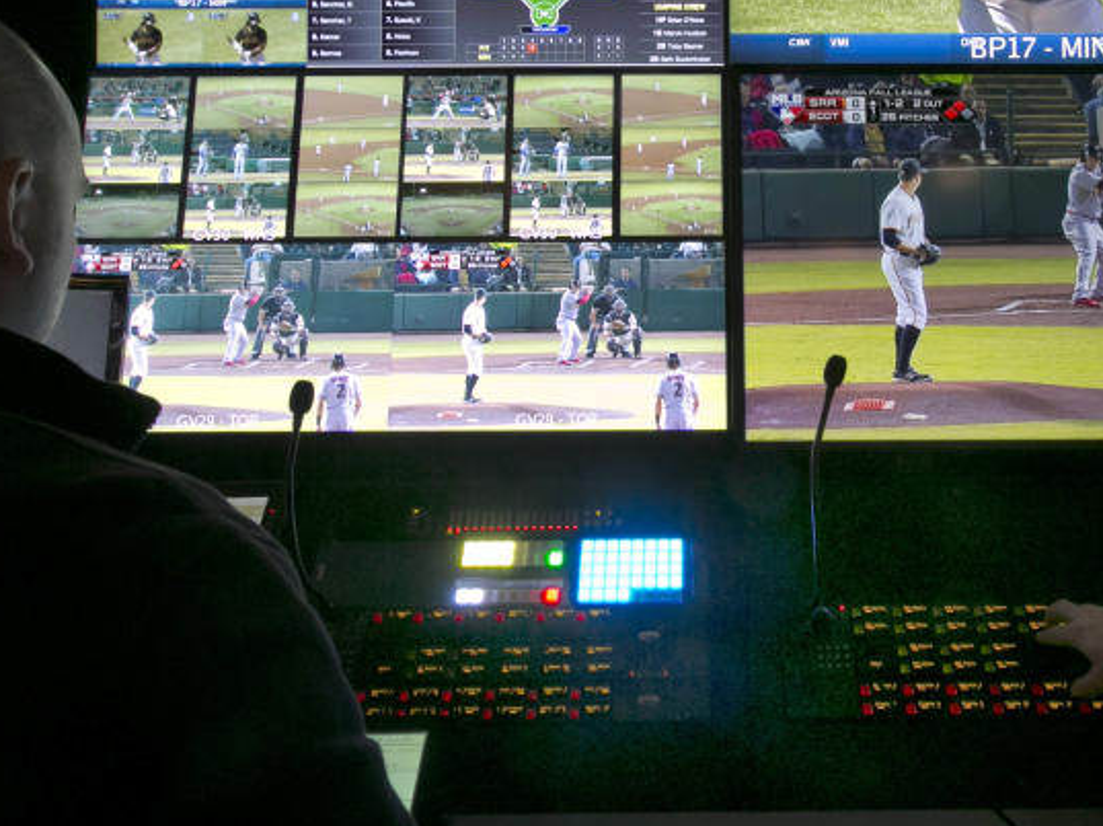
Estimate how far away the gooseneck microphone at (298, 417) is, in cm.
169.4
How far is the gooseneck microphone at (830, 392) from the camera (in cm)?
168.8
